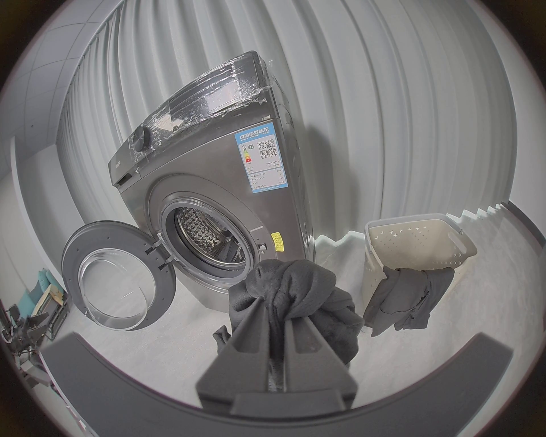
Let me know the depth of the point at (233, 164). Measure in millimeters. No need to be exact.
254 mm.

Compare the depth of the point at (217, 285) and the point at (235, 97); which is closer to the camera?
The point at (235, 97).

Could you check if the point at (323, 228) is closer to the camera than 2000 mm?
Yes.

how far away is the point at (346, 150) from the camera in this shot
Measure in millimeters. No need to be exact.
706 mm.

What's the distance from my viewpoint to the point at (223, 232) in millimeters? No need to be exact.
794 mm.

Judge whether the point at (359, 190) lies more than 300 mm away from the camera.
Yes.

